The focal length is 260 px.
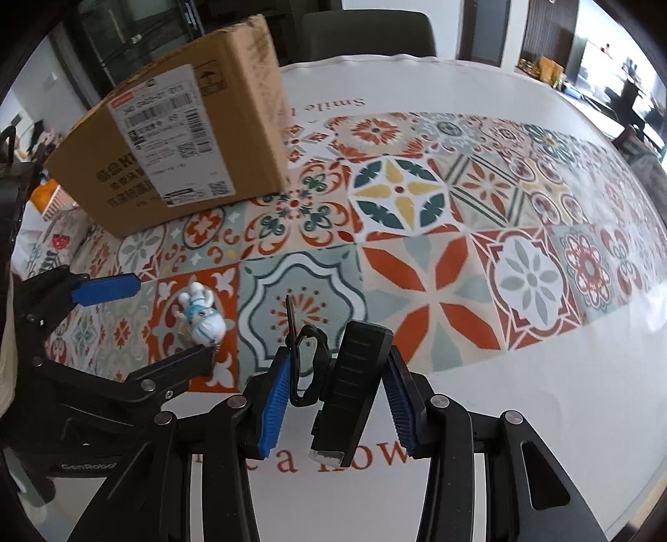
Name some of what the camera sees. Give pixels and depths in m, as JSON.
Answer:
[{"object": "tiled-pattern tablecloth", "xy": [417, 250], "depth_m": 0.184}]

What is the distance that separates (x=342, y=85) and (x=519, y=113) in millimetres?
296

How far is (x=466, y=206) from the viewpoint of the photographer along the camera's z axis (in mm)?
196

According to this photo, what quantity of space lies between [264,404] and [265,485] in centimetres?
11.1

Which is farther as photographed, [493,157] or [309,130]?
[309,130]

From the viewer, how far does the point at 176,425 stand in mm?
61

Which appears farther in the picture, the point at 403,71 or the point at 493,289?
the point at 403,71

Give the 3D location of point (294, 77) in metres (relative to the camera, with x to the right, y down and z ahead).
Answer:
(-0.079, -0.387, 0.353)

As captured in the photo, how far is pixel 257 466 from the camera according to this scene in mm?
135

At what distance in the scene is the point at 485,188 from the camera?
203 millimetres

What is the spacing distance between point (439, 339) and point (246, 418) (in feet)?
0.424

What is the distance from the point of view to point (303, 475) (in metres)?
0.131

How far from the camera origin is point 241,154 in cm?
16.8

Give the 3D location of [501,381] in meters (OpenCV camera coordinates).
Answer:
(0.111, 0.064, 0.140)

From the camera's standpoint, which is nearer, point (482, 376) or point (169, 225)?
point (482, 376)

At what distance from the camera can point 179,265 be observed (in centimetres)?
20.3

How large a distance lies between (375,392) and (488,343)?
3.93 inches

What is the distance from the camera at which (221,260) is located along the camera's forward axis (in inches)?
7.88
